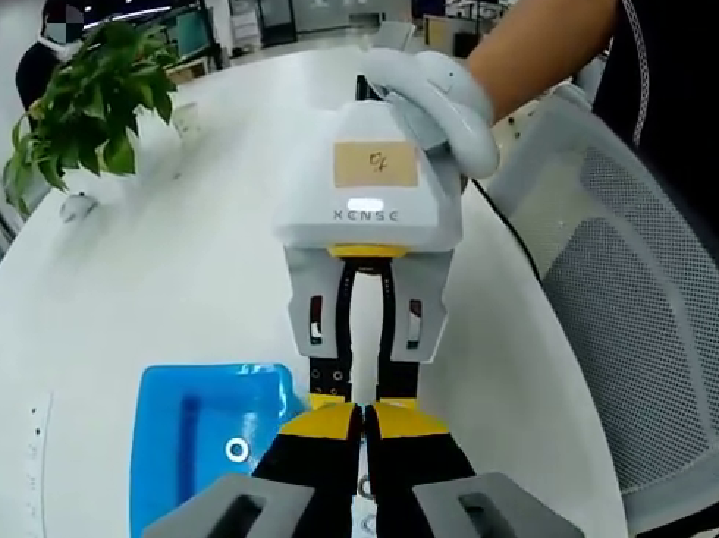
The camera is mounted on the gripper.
From where the picture was taken, the blue container is about 211mm away.
From one end to the other, the tan label is roughly 25mm.
The real-world distance between the tan label at (366, 163) and the blue container at (200, 412) is approximately 238mm.
